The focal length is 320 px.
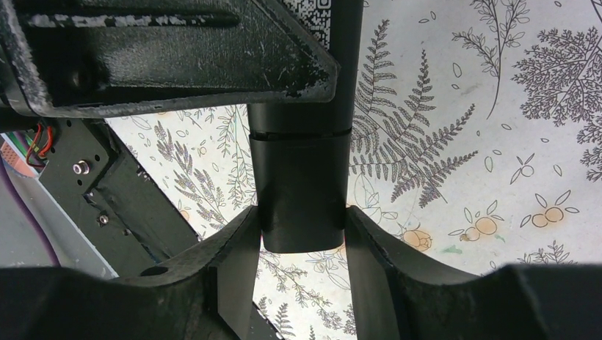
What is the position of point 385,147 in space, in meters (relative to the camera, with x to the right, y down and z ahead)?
(0.056, -0.015, 0.208)

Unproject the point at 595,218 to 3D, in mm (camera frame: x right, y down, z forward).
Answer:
(170, 28, 180)

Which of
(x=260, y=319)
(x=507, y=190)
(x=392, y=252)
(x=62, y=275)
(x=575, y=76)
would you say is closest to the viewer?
(x=62, y=275)

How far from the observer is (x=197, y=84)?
9.5 cm

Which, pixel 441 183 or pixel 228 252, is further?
pixel 441 183

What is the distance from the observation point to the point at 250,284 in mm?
118

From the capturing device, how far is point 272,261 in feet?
0.87

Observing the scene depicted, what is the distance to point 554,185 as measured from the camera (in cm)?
18.2

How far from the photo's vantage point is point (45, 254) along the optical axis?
369 millimetres

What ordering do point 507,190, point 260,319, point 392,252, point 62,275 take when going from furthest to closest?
point 260,319 > point 507,190 > point 392,252 > point 62,275

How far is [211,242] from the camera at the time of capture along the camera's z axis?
98 mm

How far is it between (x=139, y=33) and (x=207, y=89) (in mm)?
22

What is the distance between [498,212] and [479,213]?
0.43 inches

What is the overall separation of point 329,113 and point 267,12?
0.04 metres

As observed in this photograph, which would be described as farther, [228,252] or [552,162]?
[552,162]

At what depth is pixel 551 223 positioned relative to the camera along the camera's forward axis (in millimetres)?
188

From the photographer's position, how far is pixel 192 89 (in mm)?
94

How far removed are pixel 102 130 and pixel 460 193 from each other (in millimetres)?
299

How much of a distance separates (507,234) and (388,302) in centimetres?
17.1

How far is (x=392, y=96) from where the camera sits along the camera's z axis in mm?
198

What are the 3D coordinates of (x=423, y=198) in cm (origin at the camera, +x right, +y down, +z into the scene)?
(8.2, 1.9, 20.9)

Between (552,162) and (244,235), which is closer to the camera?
(244,235)

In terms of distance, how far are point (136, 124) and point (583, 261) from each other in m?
0.34
